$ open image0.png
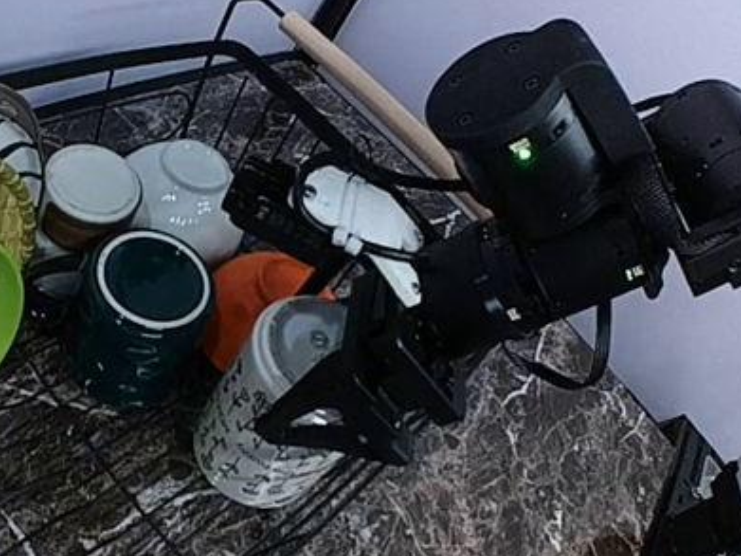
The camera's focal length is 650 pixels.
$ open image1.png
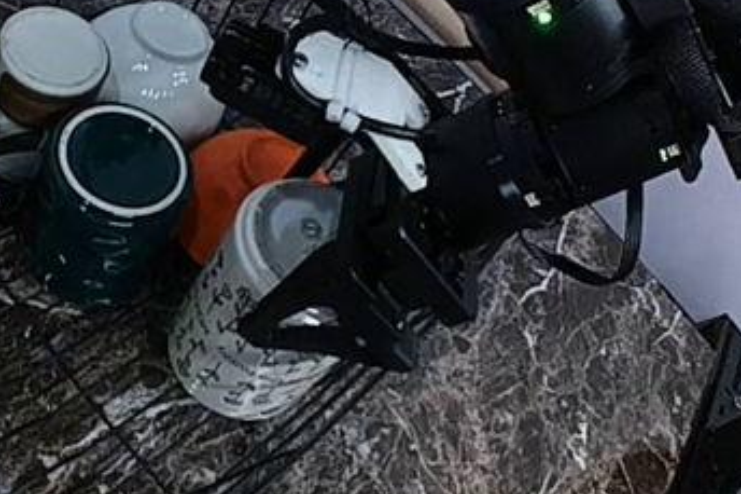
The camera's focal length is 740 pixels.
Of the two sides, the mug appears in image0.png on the left.
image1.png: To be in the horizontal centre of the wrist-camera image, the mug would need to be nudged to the right.
